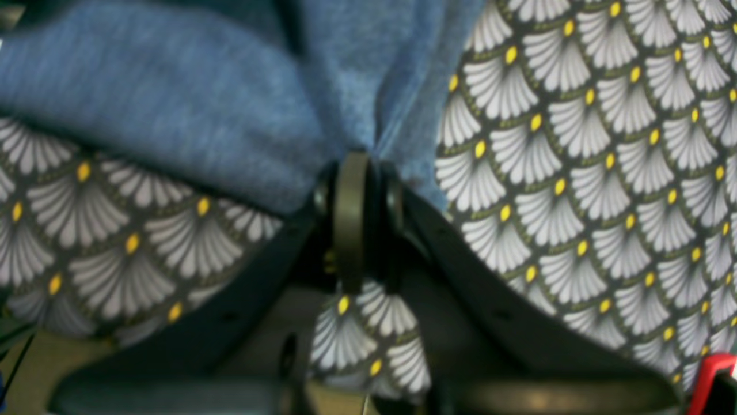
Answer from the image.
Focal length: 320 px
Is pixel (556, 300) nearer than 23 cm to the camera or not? Yep.
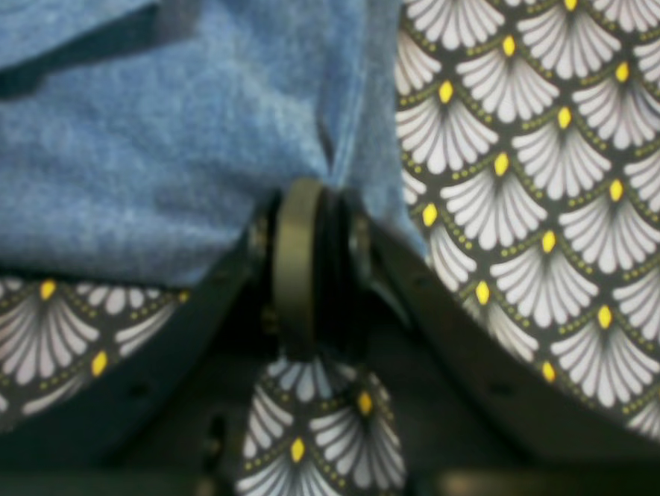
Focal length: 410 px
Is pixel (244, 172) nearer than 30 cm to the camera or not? Yep.
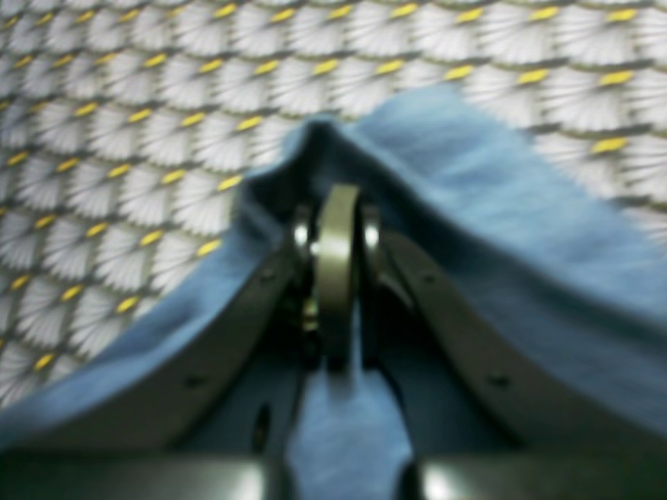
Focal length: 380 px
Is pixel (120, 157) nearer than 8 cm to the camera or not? Nope.
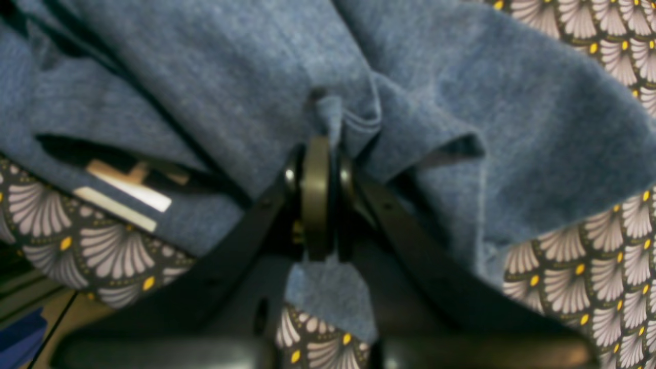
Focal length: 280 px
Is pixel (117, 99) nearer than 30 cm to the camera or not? Yep.
